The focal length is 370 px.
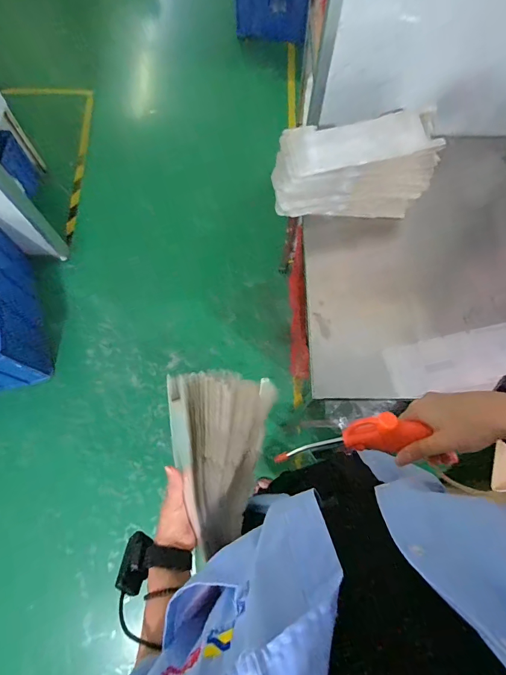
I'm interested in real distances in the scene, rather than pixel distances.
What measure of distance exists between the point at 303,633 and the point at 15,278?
4.858 feet

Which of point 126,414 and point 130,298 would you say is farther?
point 130,298

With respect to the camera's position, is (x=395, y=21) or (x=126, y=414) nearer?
(x=395, y=21)

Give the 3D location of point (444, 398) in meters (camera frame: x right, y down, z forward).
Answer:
(0.204, 0.065, 0.398)

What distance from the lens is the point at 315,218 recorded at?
36.07 inches

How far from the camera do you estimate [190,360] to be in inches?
59.47

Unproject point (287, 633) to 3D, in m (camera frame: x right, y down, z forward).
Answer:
(0.019, 0.165, 0.208)

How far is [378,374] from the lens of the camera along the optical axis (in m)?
0.765

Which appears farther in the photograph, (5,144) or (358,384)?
(5,144)

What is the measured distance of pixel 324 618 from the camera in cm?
21.5

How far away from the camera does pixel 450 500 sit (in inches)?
11.54

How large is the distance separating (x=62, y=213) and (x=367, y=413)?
1.724 metres

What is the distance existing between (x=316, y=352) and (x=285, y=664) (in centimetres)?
61.8

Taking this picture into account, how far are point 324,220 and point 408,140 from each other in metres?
0.244

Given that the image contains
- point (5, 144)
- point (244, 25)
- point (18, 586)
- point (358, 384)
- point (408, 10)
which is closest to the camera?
point (358, 384)

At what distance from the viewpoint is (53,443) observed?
134.3 cm

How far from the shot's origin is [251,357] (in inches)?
60.19

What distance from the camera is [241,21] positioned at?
209.1cm

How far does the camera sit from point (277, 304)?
1601 millimetres

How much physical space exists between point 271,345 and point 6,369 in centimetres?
96.2

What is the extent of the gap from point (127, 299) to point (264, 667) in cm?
164.7

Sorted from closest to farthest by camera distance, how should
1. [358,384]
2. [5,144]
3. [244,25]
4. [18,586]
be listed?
[358,384]
[18,586]
[5,144]
[244,25]

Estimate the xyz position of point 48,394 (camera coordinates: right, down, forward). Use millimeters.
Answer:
(-755, 210, 1373)
